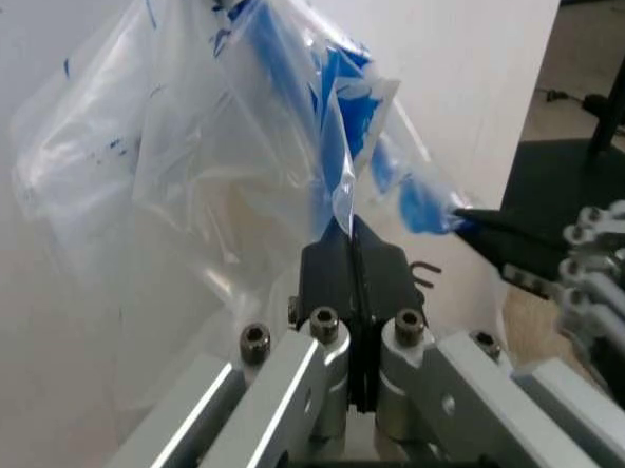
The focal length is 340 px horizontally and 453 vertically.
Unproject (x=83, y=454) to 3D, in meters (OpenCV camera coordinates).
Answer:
(-0.272, 0.197, 0.408)

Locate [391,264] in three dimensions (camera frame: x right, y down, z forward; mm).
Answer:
(26, 7, 113)

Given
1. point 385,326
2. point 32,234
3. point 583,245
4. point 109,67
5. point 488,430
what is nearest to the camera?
point 488,430

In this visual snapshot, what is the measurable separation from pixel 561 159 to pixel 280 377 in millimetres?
1462

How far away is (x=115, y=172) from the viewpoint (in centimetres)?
24.7

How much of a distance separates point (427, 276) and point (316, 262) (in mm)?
539

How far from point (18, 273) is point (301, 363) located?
1.115ft

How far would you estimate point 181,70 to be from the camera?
10.16 inches

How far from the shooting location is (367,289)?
0.103 m

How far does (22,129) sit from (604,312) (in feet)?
1.267

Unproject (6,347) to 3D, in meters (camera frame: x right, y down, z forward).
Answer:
(-0.283, 0.079, 0.320)

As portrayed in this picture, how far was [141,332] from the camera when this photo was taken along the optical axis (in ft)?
0.999

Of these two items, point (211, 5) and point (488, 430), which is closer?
point (488, 430)

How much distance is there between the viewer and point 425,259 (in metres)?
0.592

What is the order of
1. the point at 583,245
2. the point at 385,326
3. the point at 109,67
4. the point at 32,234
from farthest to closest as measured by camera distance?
the point at 32,234 > the point at 109,67 > the point at 583,245 > the point at 385,326

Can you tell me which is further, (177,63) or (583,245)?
(177,63)

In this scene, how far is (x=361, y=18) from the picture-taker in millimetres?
358

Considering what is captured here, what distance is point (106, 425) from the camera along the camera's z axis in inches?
16.04

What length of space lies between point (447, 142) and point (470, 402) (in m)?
0.481

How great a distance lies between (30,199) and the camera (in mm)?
281

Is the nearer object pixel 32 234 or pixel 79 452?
pixel 32 234

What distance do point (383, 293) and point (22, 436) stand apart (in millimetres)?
443

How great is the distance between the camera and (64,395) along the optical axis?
0.367m
